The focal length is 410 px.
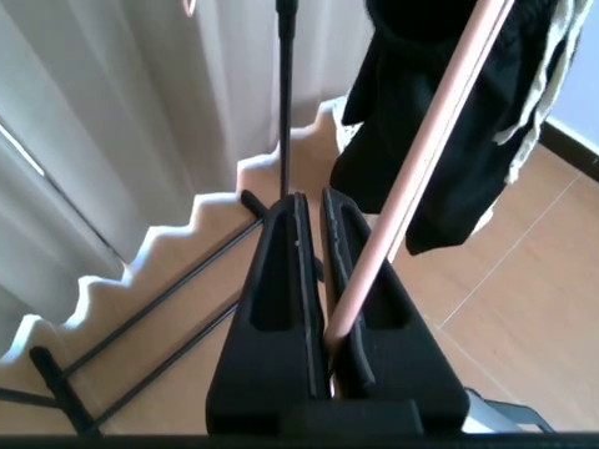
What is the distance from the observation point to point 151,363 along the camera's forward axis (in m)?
1.096

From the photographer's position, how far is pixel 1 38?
590mm

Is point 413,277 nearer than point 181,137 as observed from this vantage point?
No

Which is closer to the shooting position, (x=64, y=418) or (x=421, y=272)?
(x=64, y=418)

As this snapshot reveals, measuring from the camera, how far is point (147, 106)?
2.869 ft

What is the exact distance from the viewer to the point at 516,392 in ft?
3.541

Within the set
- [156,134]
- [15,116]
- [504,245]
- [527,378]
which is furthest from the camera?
[504,245]

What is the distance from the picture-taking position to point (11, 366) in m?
1.066

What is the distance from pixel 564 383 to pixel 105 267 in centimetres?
126.8

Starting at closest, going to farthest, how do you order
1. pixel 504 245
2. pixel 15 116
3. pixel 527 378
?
pixel 15 116, pixel 527 378, pixel 504 245

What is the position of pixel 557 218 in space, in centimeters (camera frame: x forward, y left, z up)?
(134.8, -83.0, 1.9)

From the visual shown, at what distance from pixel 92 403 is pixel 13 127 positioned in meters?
0.750

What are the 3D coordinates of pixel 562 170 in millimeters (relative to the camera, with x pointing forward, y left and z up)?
(1446, -908, 189)

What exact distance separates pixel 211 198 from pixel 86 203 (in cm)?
49.0

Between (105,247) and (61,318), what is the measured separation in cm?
25.8

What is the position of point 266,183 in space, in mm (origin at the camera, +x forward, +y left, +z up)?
(1377, 115, 138)

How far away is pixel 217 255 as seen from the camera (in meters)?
1.246

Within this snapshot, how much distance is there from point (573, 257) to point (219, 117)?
1135mm

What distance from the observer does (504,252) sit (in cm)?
128.6

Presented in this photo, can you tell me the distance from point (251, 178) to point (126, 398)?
2.492 ft

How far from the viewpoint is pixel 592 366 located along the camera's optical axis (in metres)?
1.116

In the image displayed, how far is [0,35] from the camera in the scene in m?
0.587

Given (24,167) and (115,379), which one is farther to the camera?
(115,379)
